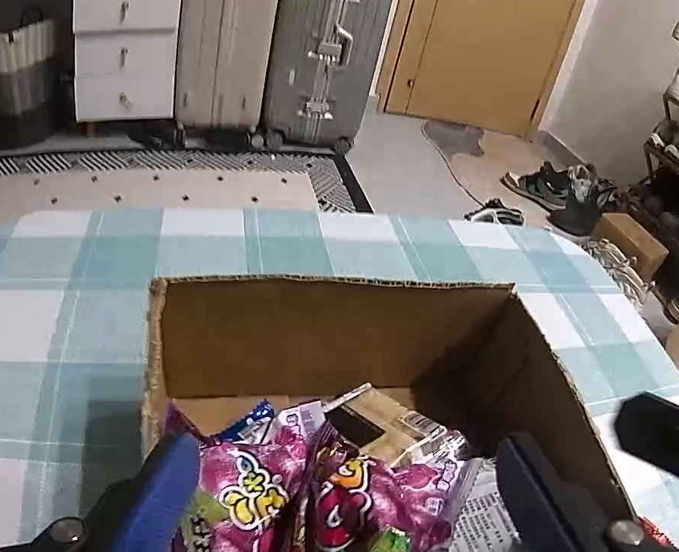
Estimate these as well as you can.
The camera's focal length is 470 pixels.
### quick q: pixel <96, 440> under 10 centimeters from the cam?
No

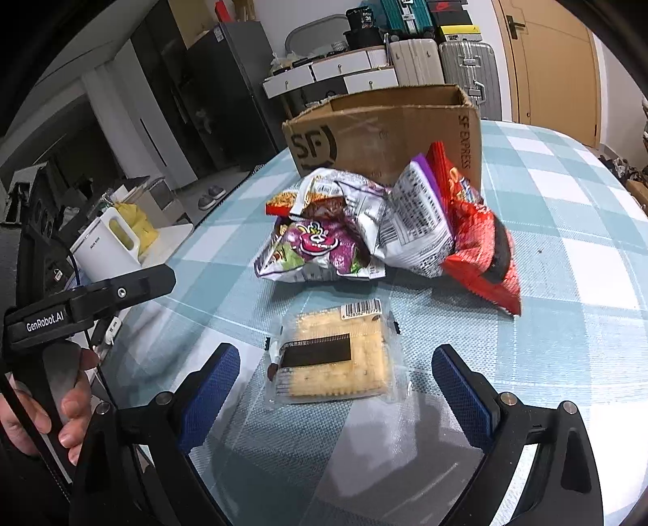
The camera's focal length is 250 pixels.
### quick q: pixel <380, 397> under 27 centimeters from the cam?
Yes

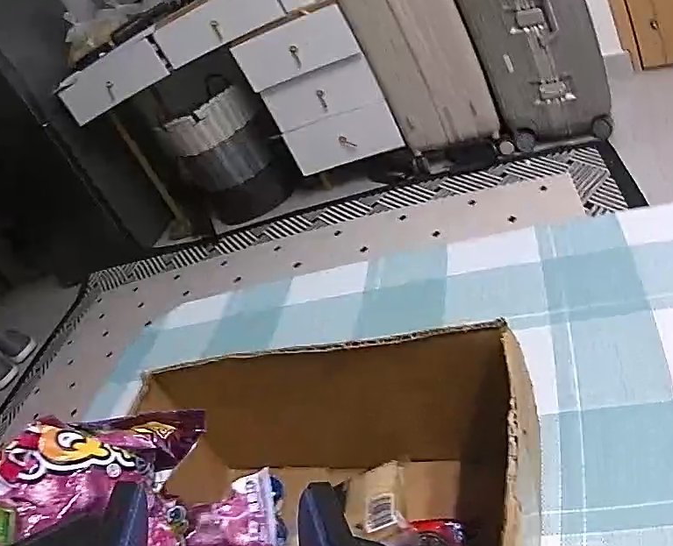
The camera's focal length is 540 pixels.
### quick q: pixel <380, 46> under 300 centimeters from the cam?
Yes

